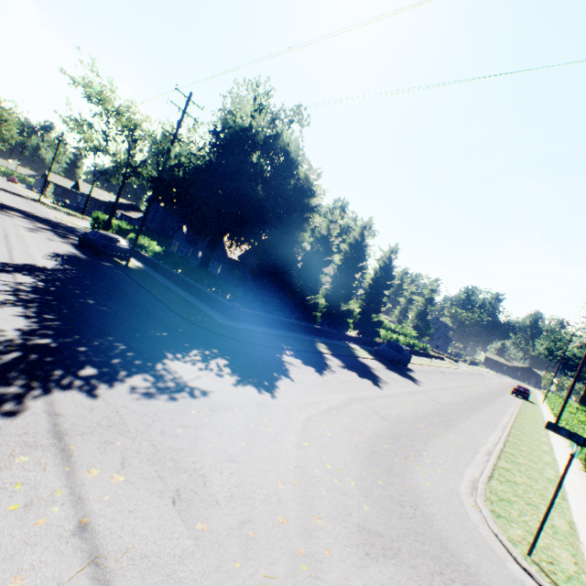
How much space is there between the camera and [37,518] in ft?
9.89

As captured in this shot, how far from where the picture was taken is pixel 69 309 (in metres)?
8.78

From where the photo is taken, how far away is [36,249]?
14.7 meters

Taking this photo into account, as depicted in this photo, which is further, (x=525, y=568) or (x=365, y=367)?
(x=365, y=367)

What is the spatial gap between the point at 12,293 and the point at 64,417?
6.12m

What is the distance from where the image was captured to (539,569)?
524 centimetres

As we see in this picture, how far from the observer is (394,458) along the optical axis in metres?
7.50

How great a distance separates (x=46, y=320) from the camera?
7438 millimetres

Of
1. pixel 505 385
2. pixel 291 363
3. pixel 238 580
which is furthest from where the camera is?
pixel 505 385

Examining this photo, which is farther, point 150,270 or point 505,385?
point 505,385

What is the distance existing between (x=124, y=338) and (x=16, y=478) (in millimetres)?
5258

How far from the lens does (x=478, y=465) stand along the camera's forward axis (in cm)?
941

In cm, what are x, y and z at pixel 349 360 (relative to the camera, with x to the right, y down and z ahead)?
(355, 425, 1848)

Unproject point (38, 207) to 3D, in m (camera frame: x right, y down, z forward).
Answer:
(-33.47, -11.28, 38.59)

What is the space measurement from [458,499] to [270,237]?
14.9 meters

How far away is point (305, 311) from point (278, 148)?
1198 cm

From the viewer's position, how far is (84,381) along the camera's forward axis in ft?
18.4

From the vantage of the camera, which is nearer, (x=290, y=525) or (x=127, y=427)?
(x=290, y=525)

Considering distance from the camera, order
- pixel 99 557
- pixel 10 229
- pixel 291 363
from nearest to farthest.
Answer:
pixel 99 557 → pixel 291 363 → pixel 10 229

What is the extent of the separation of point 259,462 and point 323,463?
1515mm

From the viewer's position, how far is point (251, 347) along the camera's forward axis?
12.4 m

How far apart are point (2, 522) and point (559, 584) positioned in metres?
8.26

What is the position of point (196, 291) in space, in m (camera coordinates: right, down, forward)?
(-6.17, -0.09, 18.72)
